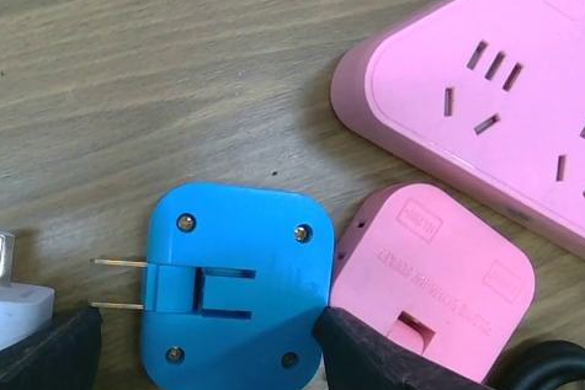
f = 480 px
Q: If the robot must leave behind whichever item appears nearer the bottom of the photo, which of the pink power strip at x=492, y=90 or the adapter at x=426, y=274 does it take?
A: the pink power strip
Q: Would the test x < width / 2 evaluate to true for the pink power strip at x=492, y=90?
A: no
